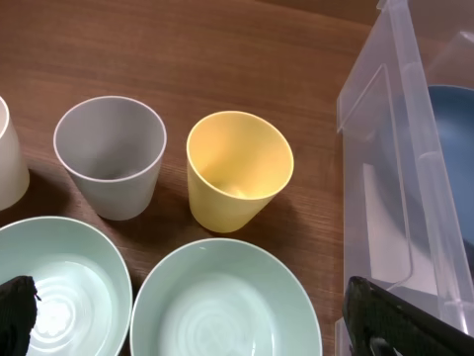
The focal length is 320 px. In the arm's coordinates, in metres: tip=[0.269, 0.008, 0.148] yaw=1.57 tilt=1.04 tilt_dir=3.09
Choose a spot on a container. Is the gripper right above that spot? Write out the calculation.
Container: pixel (435, 44)
Spot straight below the gripper: (169, 349)
Gap right in the image ~ 0.258 m
Gap up in the image ~ 0.276 m
Image right, in the arm's axes = (cos(yaw), sin(yaw)) = (cos(1.57), sin(1.57)) = (0.001, 1.000)
Image up, in the arm's axes = (-sin(yaw), cos(yaw)) = (-1.000, 0.001)
Move = gap right * image right + gap up * image up = 0.258 * (0.001, 1.000) + 0.276 * (-1.000, 0.001) = (-0.276, 0.258) m
Target = tip + move = (0.269, 0.008) + (-0.276, 0.258) = (-0.007, 0.266) m
Length of the move = sqrt((-0.276)**2 + 0.258**2) = 0.378 m
Lined up (within 0.02 m)? 0.378 >= 0.02, so no
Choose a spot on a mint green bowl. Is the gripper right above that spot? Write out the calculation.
Mint green bowl: pixel (223, 305)
Spot straight below the gripper: (169, 349)
Gap right in the image ~ 0.041 m
Gap up in the image ~ 0.032 m
Image right, in the arm's axes = (cos(yaw), sin(yaw)) = (cos(1.57), sin(1.57)) = (0.001, 1.000)
Image up, in the arm's axes = (-sin(yaw), cos(yaw)) = (-1.000, 0.001)
Move = gap right * image right + gap up * image up = 0.041 * (0.001, 1.000) + 0.032 * (-1.000, 0.001) = (-0.032, 0.041) m
Target = tip + move = (0.269, 0.008) + (-0.032, 0.041) = (0.237, 0.049) m
Length of the move = sqrt((-0.032)**2 + 0.041**2) = 0.052 m
Lined up (within 0.02 m)? 0.052 >= 0.02, so no
